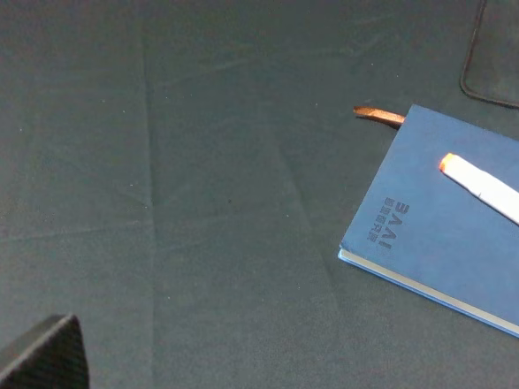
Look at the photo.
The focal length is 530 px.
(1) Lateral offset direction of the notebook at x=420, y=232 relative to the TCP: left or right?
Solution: Right
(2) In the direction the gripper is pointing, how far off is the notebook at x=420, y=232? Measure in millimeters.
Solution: 245 millimeters
